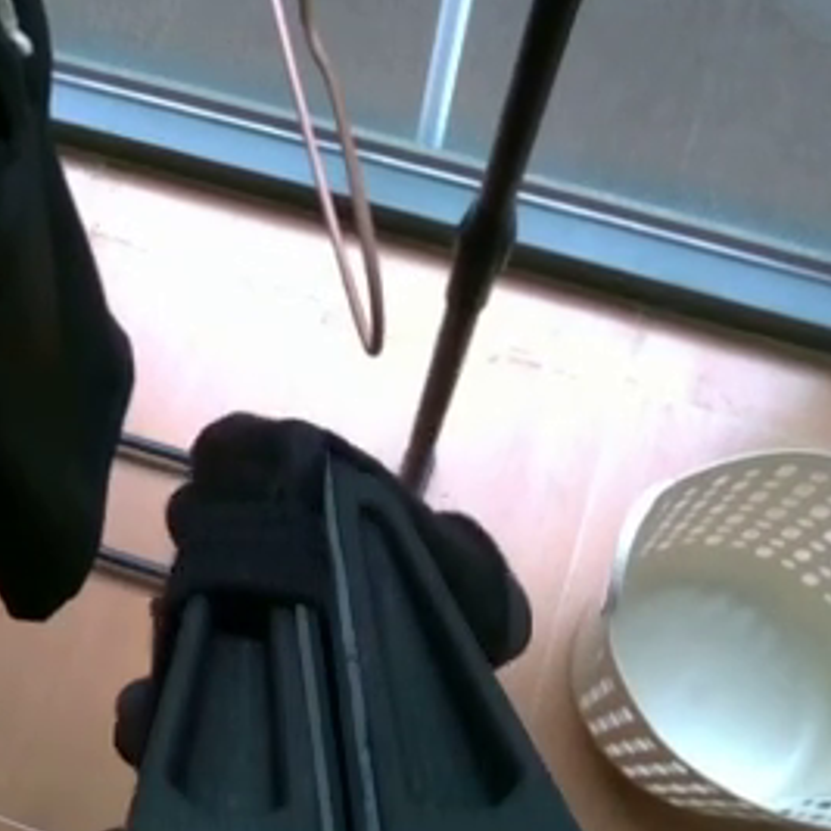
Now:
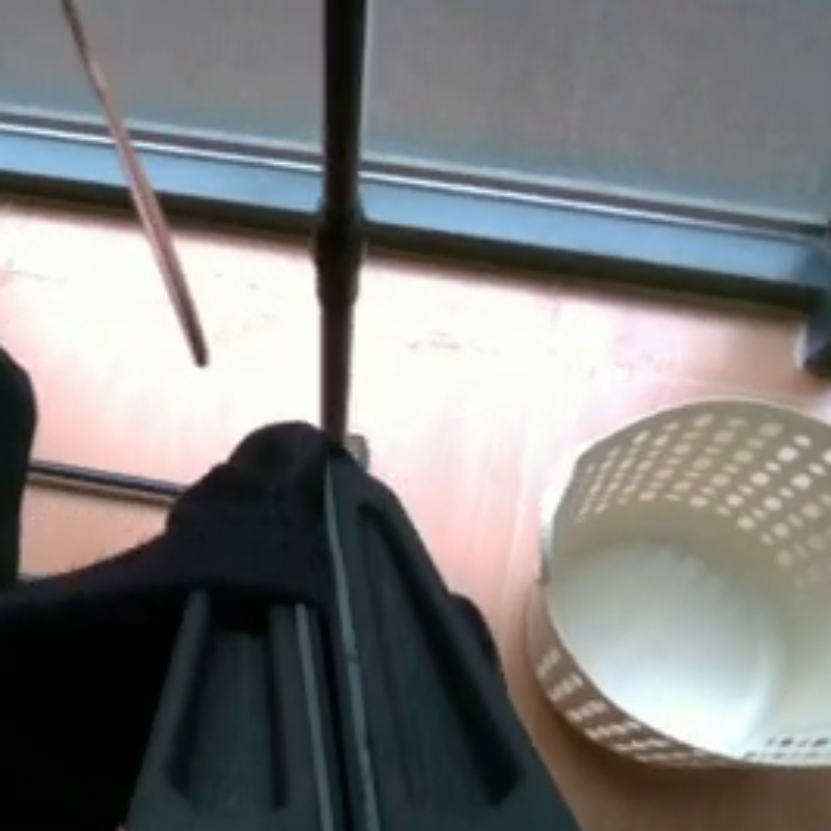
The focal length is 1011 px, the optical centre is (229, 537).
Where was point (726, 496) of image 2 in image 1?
[794, 550]
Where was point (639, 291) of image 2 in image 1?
[728, 332]
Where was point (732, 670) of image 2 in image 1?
[777, 724]
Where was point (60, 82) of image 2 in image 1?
[171, 51]
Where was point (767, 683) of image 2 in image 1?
[809, 742]
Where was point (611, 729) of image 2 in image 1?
[651, 769]
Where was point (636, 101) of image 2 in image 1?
[756, 140]
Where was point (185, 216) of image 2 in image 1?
[275, 199]
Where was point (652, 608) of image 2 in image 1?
[701, 652]
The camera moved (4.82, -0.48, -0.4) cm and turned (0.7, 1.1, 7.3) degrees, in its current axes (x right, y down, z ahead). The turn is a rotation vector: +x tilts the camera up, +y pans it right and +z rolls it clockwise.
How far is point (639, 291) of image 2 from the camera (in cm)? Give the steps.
Same point in image 1: (728, 332)
Lens distortion: small
With the camera's turn undone = (728, 332) rotated by (-0.7, -1.1, -7.3) degrees = (674, 287)
Shift in x = 674 - 639 = 35 px
Pixels from centre = 674 - 229 = 445 px
Depth = (focal length * move right - pixels from centre * move ahead) / shift = (1011 * 4.82 - 445 * (-0.4)) / 35 = (4873.02 - (-178)) / 35 = 5051.02 / 35 = 144.3 cm
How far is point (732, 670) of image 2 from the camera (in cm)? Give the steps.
Same point in image 1: (777, 724)
Lens distortion: small
With the camera's turn undone = (777, 724) rotated by (-0.7, -1.1, -7.3) degrees = (773, 665)
Shift in x = 773 - 732 = 41 px
Pixels from centre = 773 - 229 = 544 px
Depth = (focal length * move right - pixels from centre * move ahead) / shift = (1011 * 4.82 - 544 * (-0.4)) / 41 = (4873.02 - (-217.6)) / 41 = 5090.62 / 41 = 124.2 cm
